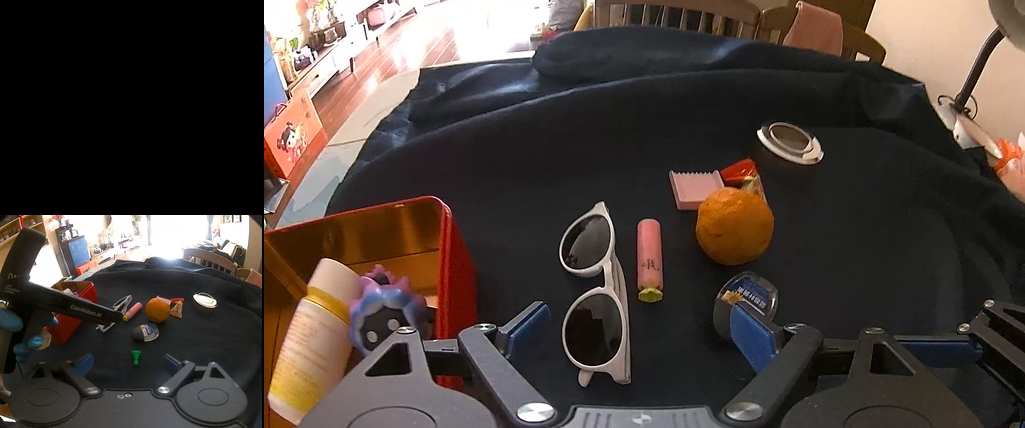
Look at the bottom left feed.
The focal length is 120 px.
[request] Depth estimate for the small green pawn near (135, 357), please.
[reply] 21.0cm, roughly.
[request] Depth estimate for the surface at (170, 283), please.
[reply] 33.4cm, roughly.
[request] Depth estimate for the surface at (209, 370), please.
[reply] 7.0cm, roughly.
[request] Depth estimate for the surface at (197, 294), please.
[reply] 30.2cm, roughly.
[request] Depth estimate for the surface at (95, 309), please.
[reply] 13.4cm, roughly.
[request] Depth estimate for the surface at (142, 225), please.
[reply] 320.6cm, roughly.
